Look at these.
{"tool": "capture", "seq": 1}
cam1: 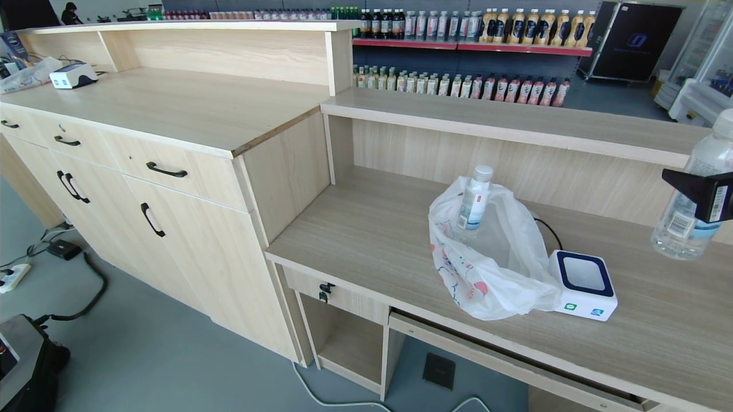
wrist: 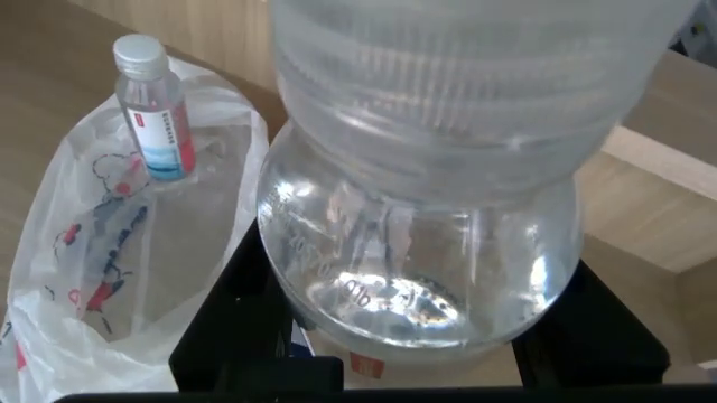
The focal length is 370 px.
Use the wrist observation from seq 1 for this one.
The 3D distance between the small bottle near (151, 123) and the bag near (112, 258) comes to 16 cm.
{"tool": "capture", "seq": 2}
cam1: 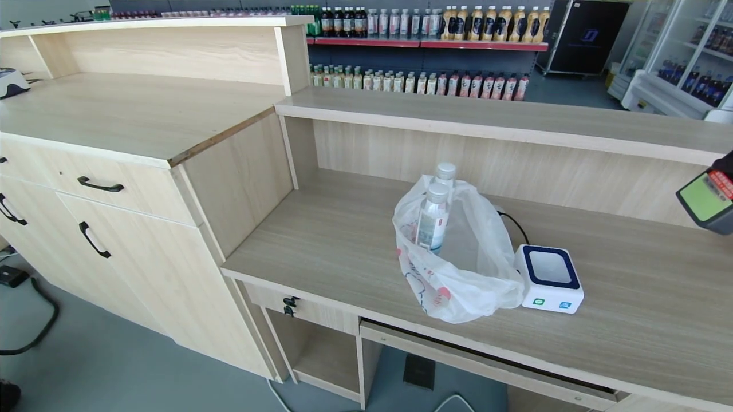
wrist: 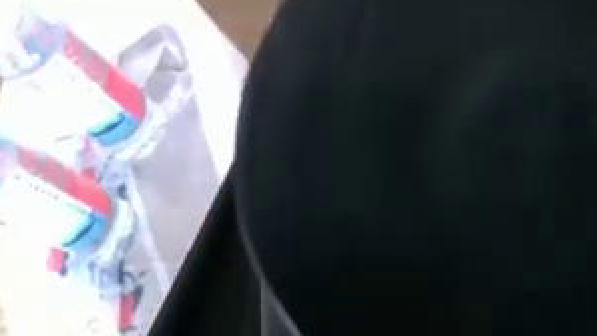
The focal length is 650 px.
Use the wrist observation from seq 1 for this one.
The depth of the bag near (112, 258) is 39 cm.
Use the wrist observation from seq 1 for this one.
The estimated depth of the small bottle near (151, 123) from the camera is 34 cm.
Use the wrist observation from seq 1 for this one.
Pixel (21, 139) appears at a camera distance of 43 cm.
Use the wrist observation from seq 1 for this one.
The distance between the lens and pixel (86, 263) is 37 cm.
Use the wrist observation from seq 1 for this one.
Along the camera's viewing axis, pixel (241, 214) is 40 cm out.
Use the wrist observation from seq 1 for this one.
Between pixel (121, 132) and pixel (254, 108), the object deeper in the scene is pixel (254, 108).
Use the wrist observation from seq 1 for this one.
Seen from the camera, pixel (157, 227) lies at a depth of 42 cm.
